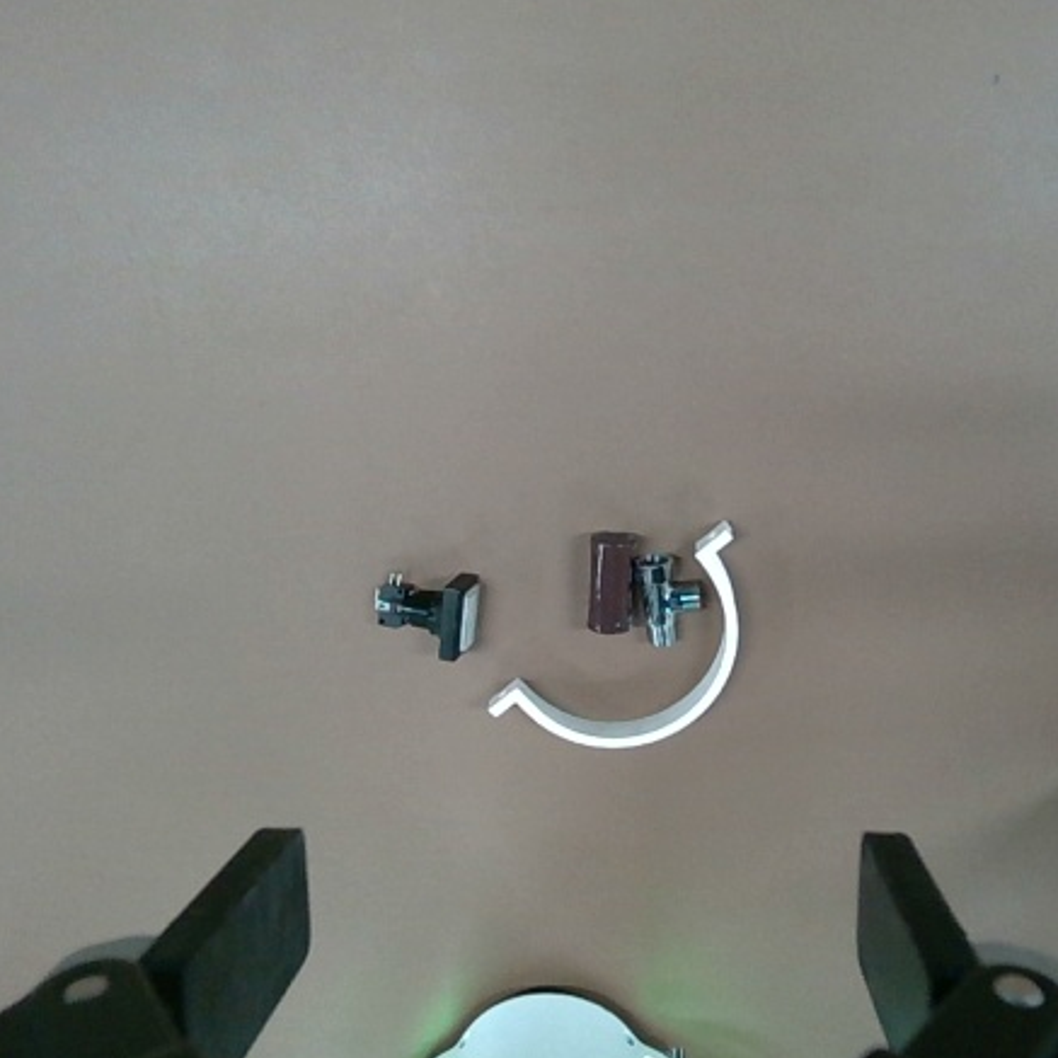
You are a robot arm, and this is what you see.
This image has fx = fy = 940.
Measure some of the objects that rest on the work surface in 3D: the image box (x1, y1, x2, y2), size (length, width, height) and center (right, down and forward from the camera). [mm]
- dark brown cylinder: [586, 530, 642, 634], [61, 30, 27], [53, 32, 599] mm
- white curved plastic part: [489, 521, 738, 748], [194, 94, 25], [78, 88, 612] mm

